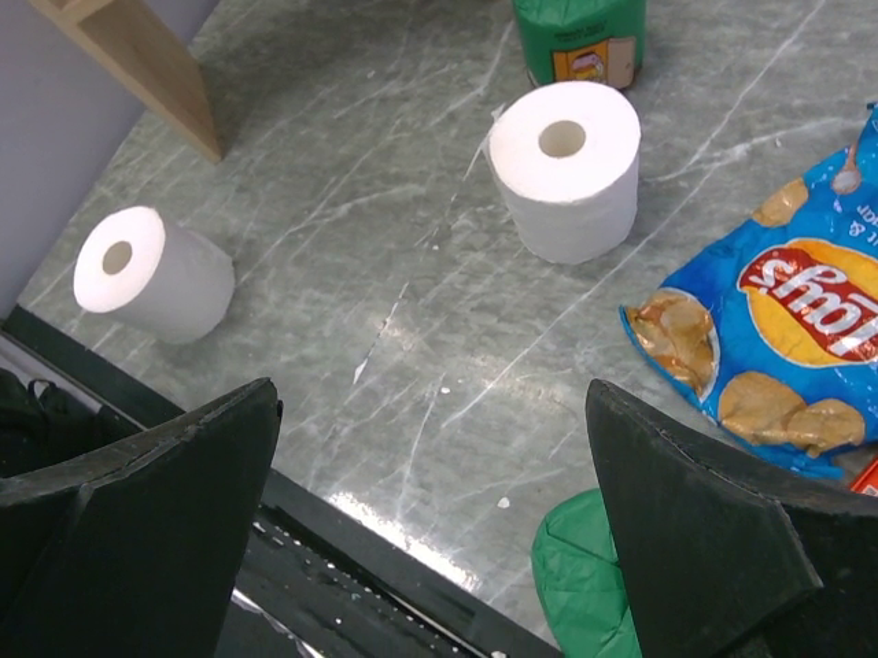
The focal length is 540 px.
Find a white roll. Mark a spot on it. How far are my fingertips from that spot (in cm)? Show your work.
Where the fingertips would meet: pixel (430, 393), depth ≈ 14.9 cm
White roll: pixel (147, 273), depth ≈ 48.9 cm
Ahead = object depth - fingertip depth = 48.9 - 14.9 = 34.0 cm
Right of the fingertips ≈ -27.1 cm
Down from the fingertips ≈ -6.7 cm
Distance = √(ahead² + right² + down²) = √(34.0² + (-27.1)² + (-6.7)²) = 44.0 cm
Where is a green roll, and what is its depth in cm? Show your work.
Pixel: (574, 40)
Opposite edges: (523, 44), (644, 44)
Size in the image = 644 - 523 = 121 px
Physical size ≈ 11.0 cm
Depth = focal length · physical size / size in the image = 540 · 11.0 / 121 = 49.1 cm
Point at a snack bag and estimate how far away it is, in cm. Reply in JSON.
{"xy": [760, 329], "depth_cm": 38.8}
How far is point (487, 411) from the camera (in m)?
0.456
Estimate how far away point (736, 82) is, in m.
0.491
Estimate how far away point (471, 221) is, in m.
0.524
